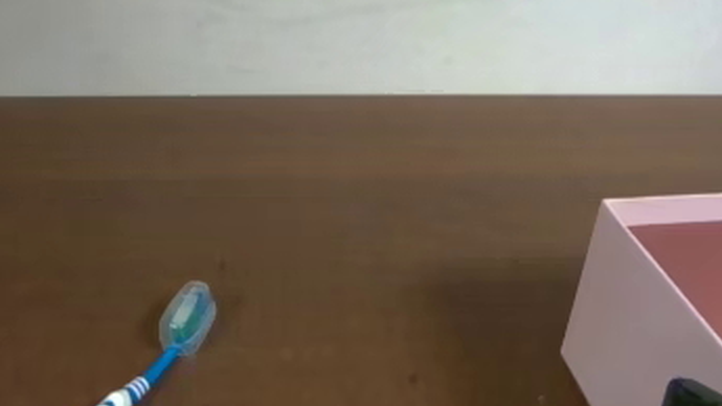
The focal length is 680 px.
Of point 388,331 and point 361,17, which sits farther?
point 361,17

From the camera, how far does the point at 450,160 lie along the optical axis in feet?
1.737

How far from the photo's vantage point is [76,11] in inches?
22.39

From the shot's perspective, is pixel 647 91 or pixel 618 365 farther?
pixel 647 91

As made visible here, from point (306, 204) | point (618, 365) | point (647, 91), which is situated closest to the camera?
point (618, 365)

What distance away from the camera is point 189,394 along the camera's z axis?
31.8 cm

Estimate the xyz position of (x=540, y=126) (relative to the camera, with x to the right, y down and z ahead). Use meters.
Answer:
(0.154, -0.066, 0.588)

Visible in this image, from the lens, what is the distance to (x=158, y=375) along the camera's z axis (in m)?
0.320

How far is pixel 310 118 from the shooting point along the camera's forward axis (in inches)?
22.97

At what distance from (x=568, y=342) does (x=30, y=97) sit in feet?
1.662

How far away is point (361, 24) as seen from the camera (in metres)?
0.598

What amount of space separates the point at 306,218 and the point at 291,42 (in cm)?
21.6

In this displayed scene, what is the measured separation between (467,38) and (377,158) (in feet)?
0.541

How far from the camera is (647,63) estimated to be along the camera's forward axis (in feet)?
2.106

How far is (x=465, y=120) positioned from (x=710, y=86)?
25.6cm

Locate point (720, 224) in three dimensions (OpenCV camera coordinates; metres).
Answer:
(0.165, 0.010, 0.318)

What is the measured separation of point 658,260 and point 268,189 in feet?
0.854

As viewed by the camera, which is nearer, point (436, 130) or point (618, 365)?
point (618, 365)

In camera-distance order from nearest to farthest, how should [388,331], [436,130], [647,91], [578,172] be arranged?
1. [388,331]
2. [578,172]
3. [436,130]
4. [647,91]

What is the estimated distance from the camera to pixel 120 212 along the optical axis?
1.473ft

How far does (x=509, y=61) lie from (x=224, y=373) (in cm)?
41.8

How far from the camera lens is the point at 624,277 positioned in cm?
28.5

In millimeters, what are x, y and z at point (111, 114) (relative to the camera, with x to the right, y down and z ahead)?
(-216, -77, 577)
